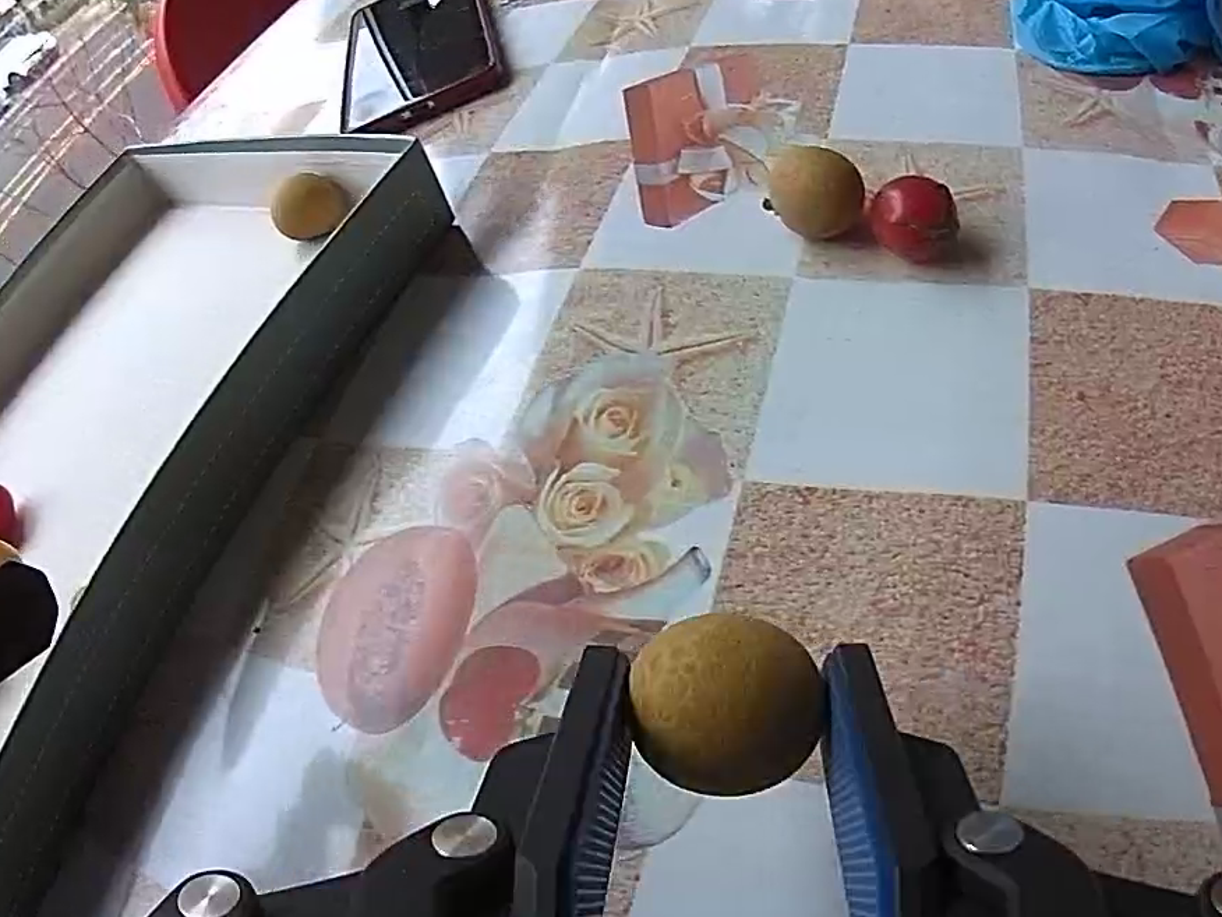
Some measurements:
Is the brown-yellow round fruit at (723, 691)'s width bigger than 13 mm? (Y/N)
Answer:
Y.
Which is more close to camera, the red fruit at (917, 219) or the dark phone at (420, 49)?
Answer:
The red fruit.
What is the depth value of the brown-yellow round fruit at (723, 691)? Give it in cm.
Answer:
10.6 cm.
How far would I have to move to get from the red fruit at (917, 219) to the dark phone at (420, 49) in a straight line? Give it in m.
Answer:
0.275 m.
